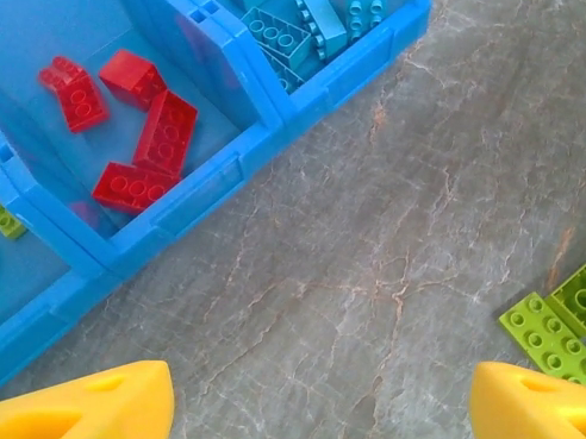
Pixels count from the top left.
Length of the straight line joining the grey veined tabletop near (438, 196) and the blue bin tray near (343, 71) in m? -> about 0.12 m
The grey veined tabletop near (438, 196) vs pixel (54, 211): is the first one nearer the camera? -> nope
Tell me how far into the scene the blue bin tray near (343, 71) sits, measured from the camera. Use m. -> about 0.34 m
